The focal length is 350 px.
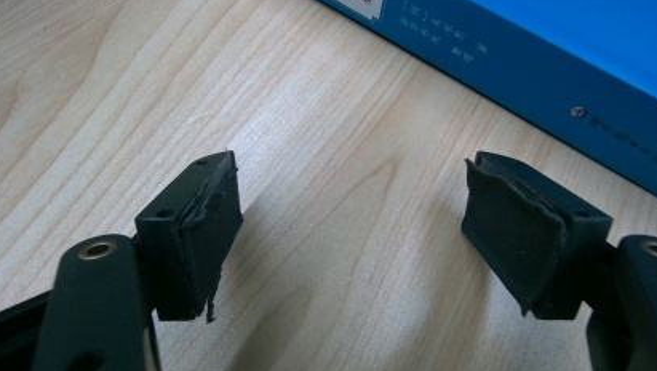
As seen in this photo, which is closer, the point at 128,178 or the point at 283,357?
the point at 283,357

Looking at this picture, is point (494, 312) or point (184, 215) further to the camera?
point (494, 312)

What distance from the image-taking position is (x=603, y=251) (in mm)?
64

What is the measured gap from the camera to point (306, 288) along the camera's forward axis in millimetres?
96

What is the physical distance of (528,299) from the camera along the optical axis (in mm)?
70

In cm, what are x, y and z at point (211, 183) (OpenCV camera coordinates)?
(-2.6, -0.1, 7.8)

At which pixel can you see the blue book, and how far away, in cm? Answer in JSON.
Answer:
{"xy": [550, 66], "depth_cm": 10.2}

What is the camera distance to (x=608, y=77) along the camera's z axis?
0.095 metres

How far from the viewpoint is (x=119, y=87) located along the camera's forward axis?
12.5 centimetres

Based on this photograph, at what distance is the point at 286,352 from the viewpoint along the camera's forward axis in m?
0.089

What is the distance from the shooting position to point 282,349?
8.9cm

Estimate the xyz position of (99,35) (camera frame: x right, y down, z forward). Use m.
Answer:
(-0.091, -0.059, 0.137)

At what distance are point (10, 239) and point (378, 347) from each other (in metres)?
0.110

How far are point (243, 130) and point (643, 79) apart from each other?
0.384ft

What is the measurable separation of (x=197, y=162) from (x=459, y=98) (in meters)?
0.091

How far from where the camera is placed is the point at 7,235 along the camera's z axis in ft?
0.334
